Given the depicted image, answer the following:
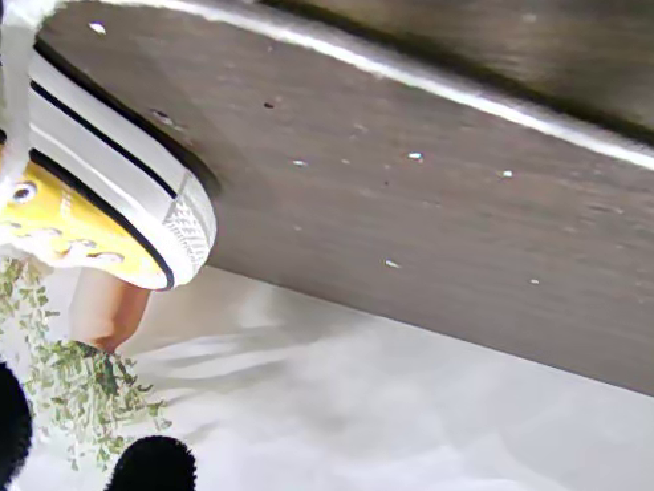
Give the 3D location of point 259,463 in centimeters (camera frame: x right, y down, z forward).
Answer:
(-5.3, 17.0, 54.7)

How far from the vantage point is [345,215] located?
1.029 feet

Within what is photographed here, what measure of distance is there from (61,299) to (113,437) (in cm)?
14.1

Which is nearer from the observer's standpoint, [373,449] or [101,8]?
[101,8]

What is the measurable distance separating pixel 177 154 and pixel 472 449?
0.309m

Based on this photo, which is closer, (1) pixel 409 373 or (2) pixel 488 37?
(2) pixel 488 37

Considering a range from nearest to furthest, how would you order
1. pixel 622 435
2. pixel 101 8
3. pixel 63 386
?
pixel 101 8 → pixel 622 435 → pixel 63 386

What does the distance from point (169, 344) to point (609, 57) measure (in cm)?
51.9

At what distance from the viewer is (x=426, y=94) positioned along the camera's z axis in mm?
166

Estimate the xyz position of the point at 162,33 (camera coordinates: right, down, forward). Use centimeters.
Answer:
(-4.0, -5.0, 18.0)

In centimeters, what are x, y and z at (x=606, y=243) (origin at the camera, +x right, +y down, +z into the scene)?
(8.1, 0.1, 22.8)

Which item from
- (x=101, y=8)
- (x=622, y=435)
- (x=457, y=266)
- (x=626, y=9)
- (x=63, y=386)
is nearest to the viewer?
(x=626, y=9)

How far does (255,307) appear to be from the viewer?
578mm

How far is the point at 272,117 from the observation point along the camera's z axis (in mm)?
217

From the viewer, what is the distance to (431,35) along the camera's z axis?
0.142 metres

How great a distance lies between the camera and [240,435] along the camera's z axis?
55.8 cm

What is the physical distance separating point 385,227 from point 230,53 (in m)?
0.139

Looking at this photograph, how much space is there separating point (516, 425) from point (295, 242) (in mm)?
204

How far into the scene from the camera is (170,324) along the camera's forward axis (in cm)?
60.6

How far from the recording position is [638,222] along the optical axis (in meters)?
0.204

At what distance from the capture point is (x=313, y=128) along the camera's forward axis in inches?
8.44

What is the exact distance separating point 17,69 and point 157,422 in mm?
448

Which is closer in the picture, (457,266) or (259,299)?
(457,266)
